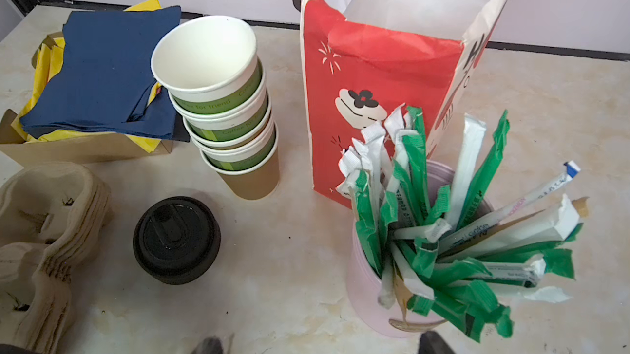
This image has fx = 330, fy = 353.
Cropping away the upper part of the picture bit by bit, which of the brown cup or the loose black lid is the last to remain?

the loose black lid

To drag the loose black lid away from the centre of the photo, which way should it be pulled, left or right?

left

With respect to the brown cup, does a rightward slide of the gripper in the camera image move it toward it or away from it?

away from it

